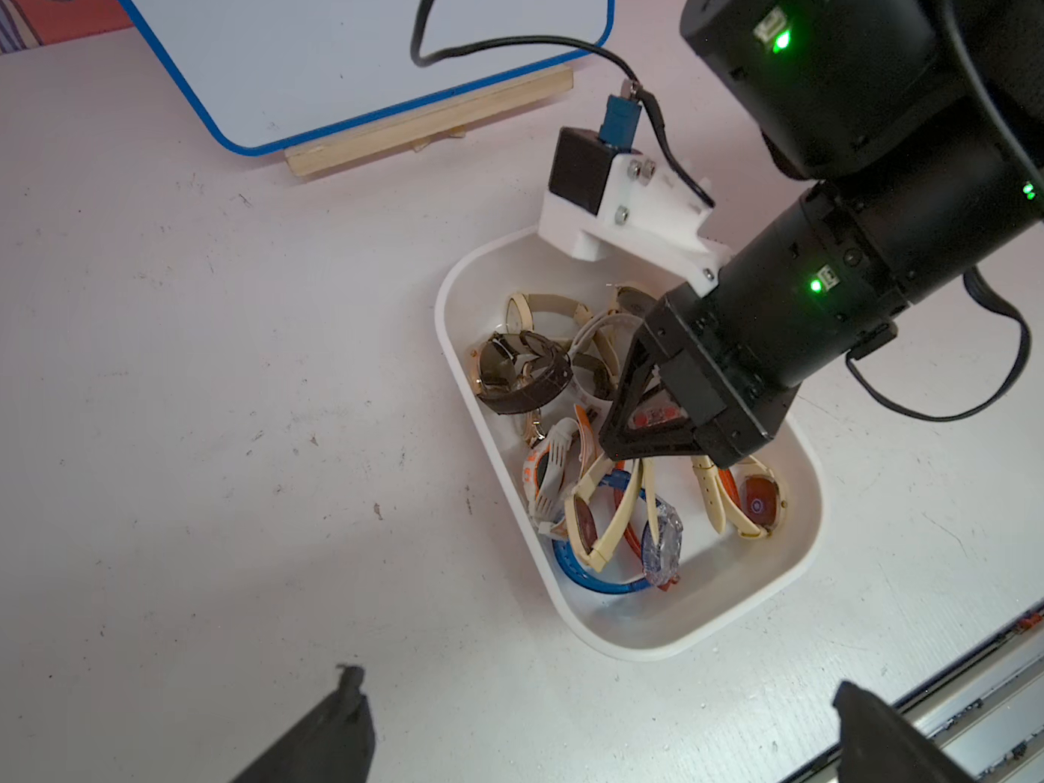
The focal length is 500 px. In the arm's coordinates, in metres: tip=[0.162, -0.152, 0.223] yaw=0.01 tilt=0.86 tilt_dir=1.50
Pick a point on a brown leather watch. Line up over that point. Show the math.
Brown leather watch: pixel (520, 373)
Spot straight below the gripper: (564, 674)
Offset right in the image ≈ -0.031 m
Offset up in the image ≈ 0.166 m
Image right, in the arm's axes = (cos(yaw), sin(yaw)) = (cos(0.01), sin(0.01)) = (1.000, 0.010)
Image up, in the arm's axes = (-sin(yaw), cos(yaw)) = (-0.010, 1.000)
Move = offset right * image right + offset up * image up = -0.031 * (1.000, 0.010) + 0.166 * (-0.010, 1.000) = (-0.033, 0.166) m
New position = tip + move = (0.162, -0.152) + (-0.033, 0.166) = (0.129, 0.014) m
Distance to move = sqrt((-0.033)^2 + 0.166^2) = 0.169 m
Lined up to begin with (within 0.02 m)? 0.169 >= 0.02, so no
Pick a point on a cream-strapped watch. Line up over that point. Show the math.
Cream-strapped watch: pixel (586, 514)
Spot straight below the gripper: (564, 674)
Offset right in the image ≈ 0.011 m
Offset up in the image ≈ 0.082 m
Image right, in the arm's axes = (cos(yaw), sin(yaw)) = (cos(0.01), sin(0.01)) = (1.000, 0.010)
Image up, in the arm's axes = (-sin(yaw), cos(yaw)) = (-0.010, 1.000)
Move = offset right * image right + offset up * image up = 0.011 * (1.000, 0.010) + 0.082 * (-0.010, 1.000) = (0.010, 0.082) m
New position = tip + move = (0.162, -0.152) + (0.010, 0.082) = (0.172, -0.070) m
Distance to move = sqrt(0.010^2 + 0.082^2) = 0.083 m
Lined up to begin with (within 0.02 m)? 0.083 >= 0.02, so no
